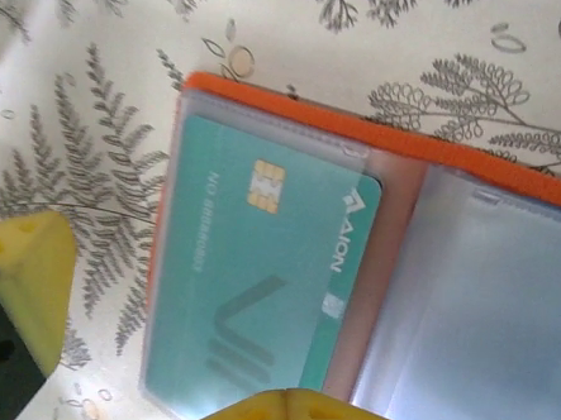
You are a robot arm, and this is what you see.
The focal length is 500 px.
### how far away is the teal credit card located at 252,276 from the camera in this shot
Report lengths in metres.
About 0.120 m

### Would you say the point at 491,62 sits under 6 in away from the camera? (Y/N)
Y

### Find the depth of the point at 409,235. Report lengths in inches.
About 3.9 in

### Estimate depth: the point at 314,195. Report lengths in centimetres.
About 10.7 cm

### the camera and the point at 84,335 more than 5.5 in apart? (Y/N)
Y

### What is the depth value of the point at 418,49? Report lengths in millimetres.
About 103 mm

